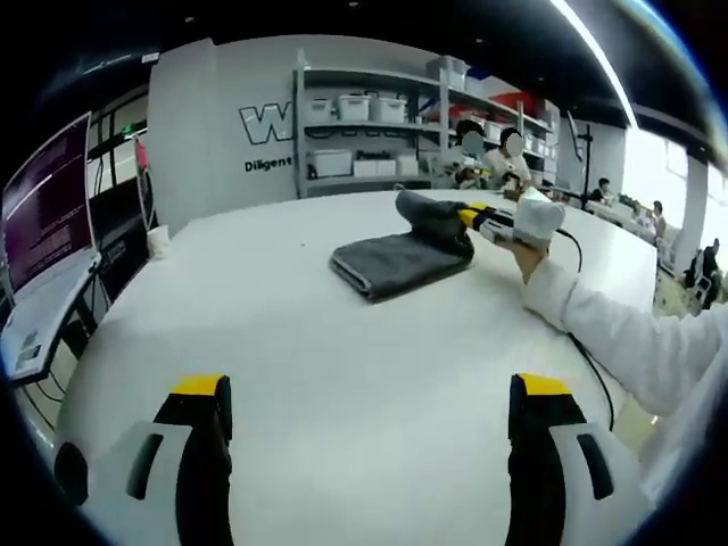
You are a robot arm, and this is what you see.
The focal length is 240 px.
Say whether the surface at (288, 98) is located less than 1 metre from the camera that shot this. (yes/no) no
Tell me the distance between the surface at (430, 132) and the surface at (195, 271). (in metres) 3.1
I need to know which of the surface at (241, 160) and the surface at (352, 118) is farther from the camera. surface at (241, 160)
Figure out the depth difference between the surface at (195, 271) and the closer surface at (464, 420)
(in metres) 0.3
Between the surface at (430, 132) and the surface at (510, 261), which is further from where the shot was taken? surface at (430, 132)
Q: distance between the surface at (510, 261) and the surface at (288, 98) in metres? 2.7
